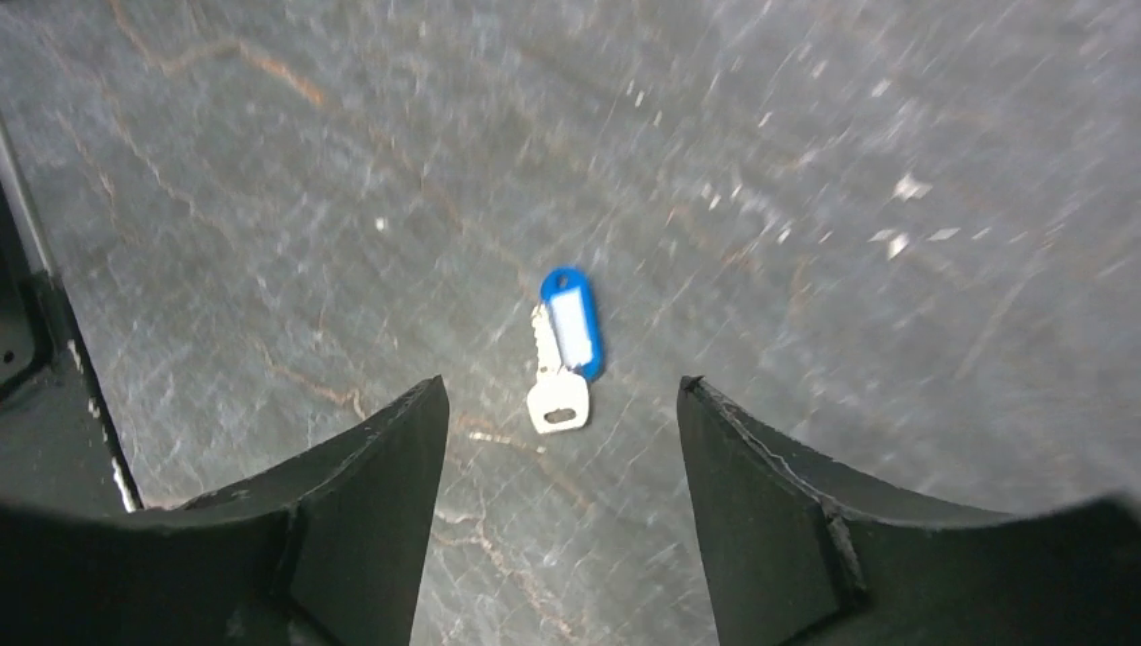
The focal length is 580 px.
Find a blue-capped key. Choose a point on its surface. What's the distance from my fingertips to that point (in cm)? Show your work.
Where the fingertips would meet: at (561, 390), depth ≈ 15.0 cm
Blue-capped key: at (564, 292), depth ≈ 24.2 cm
Ahead = object depth - fingertip depth = 24.2 - 15.0 = 9.2 cm
Right of the fingertips ≈ 0.0 cm
Down from the fingertips ≈ -3.0 cm
Straight-line distance = √(ahead² + right² + down²) = √(9.2² + 0.0² + (-3.0)²) = 9.7 cm
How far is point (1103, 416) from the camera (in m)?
0.199
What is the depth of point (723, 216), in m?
0.241
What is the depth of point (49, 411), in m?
0.281
